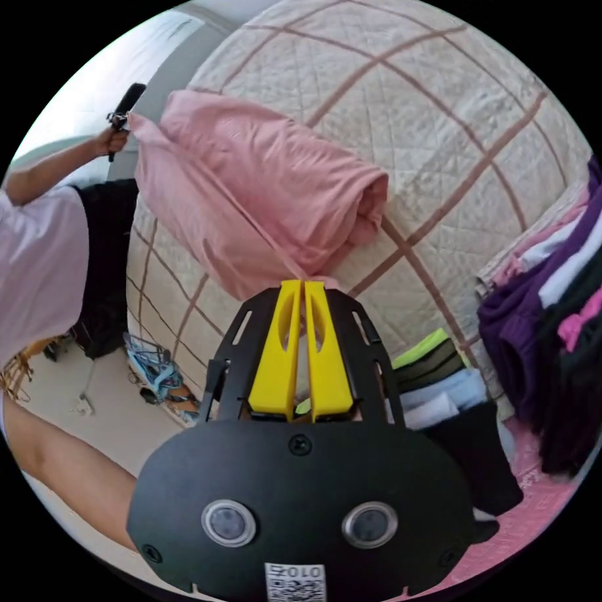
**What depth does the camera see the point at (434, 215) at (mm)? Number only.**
169

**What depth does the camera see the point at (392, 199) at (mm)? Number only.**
180

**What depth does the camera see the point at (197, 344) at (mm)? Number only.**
431

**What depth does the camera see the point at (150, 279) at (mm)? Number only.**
413

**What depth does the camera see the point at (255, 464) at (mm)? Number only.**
38

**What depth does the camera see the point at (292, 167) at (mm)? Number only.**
171

